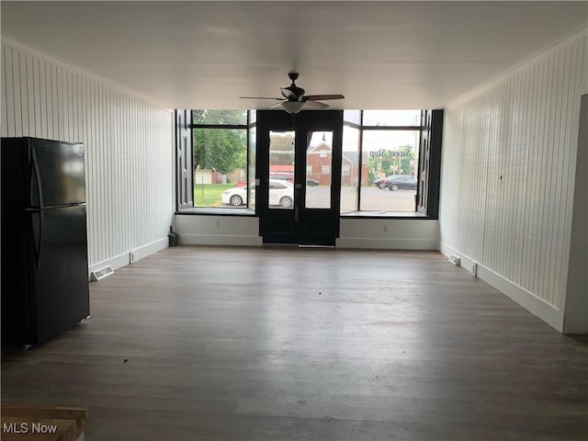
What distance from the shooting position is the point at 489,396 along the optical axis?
8.73 feet

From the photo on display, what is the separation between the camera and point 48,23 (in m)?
3.48

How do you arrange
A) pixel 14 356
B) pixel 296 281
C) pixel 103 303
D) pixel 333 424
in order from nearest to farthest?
1. pixel 333 424
2. pixel 14 356
3. pixel 103 303
4. pixel 296 281

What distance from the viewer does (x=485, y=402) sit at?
2.59m

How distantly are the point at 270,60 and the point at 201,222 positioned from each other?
14.8 ft

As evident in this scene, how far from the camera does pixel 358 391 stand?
8.89 ft

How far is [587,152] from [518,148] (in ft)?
3.82

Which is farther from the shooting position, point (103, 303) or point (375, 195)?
point (375, 195)

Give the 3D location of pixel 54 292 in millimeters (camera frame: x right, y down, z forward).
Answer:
(-1956, 589, 3396)

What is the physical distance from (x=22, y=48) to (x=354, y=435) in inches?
179

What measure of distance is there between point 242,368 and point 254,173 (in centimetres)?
574

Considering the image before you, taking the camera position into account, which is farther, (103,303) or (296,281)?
(296,281)

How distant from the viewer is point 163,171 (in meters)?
7.80

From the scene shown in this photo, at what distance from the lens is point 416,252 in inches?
309

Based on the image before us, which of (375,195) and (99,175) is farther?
(375,195)

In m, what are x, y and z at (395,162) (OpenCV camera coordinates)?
(2.03, -1.17, 8.33)

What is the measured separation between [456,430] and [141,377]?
6.68 feet

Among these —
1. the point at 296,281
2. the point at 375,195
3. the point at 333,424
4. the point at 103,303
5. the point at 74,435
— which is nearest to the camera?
the point at 74,435

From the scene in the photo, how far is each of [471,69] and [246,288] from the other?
3739 millimetres

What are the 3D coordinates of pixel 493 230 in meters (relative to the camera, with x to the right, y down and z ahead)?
(2.62, 0.13, 5.44)

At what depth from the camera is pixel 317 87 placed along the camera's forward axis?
589cm

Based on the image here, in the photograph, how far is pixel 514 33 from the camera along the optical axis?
3605mm

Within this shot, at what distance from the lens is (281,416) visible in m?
2.43
